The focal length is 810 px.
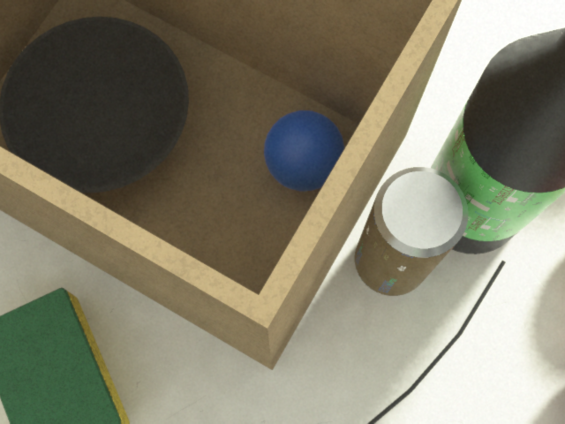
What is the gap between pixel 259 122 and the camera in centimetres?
60.9

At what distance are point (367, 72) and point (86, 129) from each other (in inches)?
8.53

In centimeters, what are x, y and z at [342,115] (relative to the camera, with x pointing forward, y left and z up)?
(61.0, -4.5, 7.3)

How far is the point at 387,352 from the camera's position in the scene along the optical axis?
1.858 ft

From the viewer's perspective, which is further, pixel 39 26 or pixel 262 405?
pixel 39 26

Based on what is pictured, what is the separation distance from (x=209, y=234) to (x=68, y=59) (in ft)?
0.56

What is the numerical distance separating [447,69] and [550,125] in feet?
0.82

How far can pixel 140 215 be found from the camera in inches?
23.21

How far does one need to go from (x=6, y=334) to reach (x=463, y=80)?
14.88 inches

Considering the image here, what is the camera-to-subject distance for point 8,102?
57.6cm

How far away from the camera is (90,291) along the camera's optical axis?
0.58 meters

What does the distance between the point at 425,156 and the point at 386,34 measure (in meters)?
0.15

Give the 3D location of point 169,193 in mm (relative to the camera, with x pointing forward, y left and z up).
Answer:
(594, 83, 14)

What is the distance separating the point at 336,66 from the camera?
0.54m

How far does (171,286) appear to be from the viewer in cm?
41.3

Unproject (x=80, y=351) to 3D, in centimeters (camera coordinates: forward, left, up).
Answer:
(52.9, 13.2, -9.1)

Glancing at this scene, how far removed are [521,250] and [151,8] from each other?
0.33m

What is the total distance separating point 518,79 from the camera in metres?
0.39

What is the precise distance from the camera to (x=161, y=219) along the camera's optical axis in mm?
589
